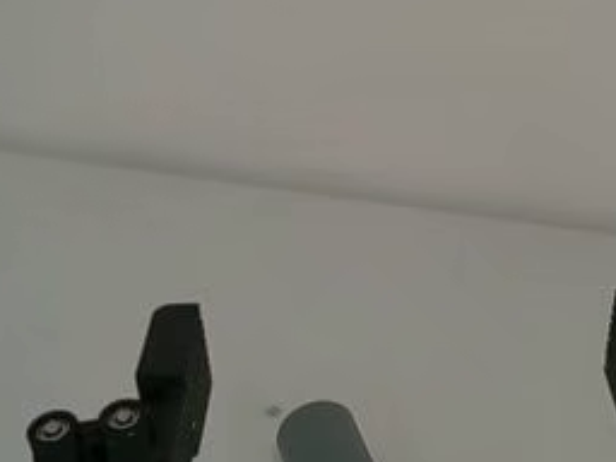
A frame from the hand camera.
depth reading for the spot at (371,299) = 38.0 centimeters
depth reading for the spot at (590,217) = 41.1 centimeters
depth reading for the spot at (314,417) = 28.5 centimeters
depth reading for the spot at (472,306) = 37.5 centimeters
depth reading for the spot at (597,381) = 33.6 centimeters
